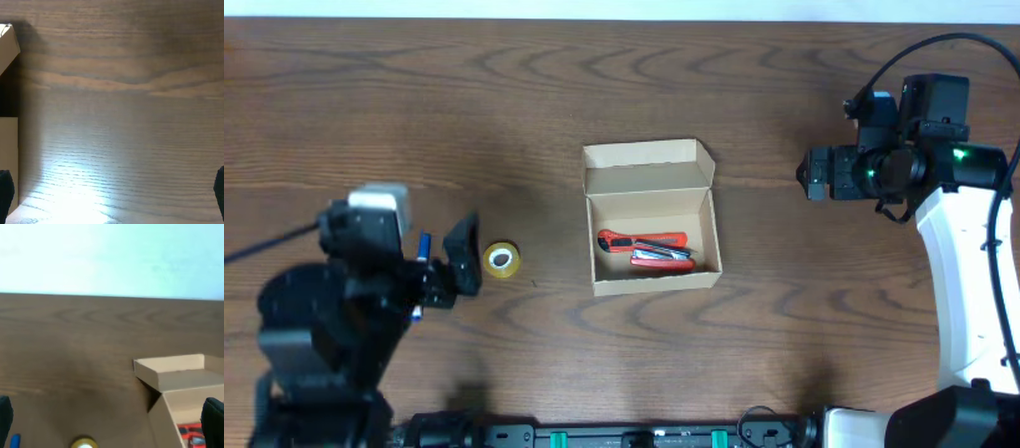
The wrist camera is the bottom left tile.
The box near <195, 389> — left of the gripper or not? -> no
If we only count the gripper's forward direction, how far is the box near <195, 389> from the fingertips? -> Approximately 22.7 cm.
